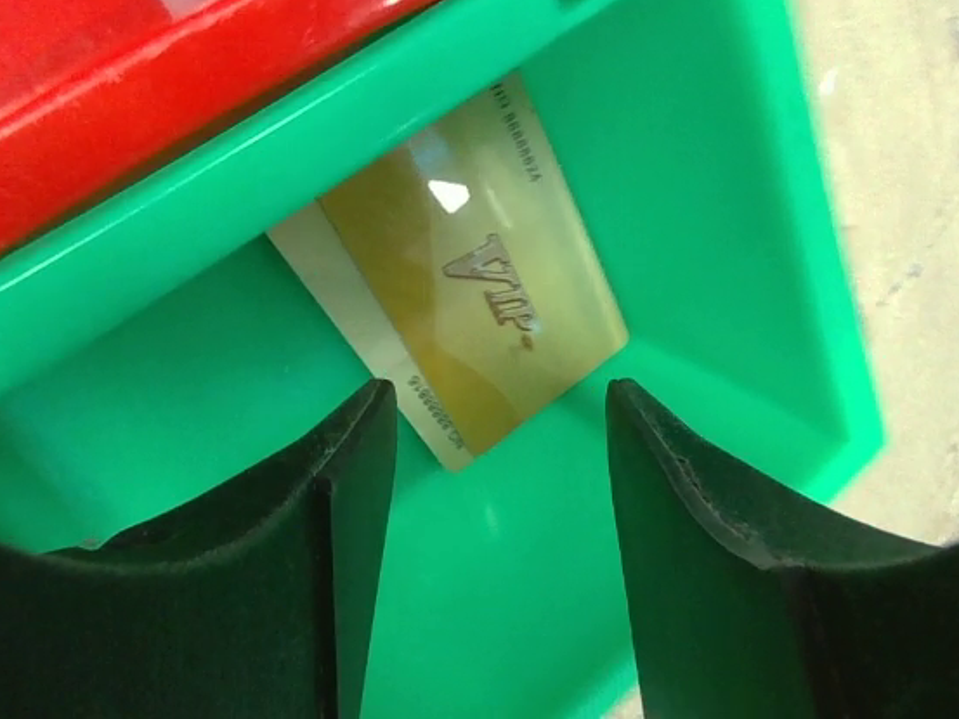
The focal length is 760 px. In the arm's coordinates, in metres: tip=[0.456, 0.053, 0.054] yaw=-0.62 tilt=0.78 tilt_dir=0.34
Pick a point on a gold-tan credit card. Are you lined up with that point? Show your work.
Gold-tan credit card: at (441, 255)
Going straight down, the gripper lands at: (428, 345)
Error right in the image ≈ 0.003 m
Error up in the image ≈ 0.022 m
Image right, in the arm's axes = (cos(yaw), sin(yaw)) = (cos(-0.62), sin(-0.62)) = (0.814, -0.581)
Image up, in the arm's axes = (-sin(yaw), cos(yaw)) = (0.581, 0.814)
Move = error right · image right + error up · image up = 0.003 · (0.814, -0.581) + 0.022 · (0.581, 0.814) = (0.015, 0.016) m
Goal = tip + move = (0.456, 0.053) + (0.015, 0.016) = (0.471, 0.069) m
Distance to move = √(0.015² + 0.016²) = 0.022 m
Lined up (within 0.02 m)? 0.022 ≥ 0.02, so no
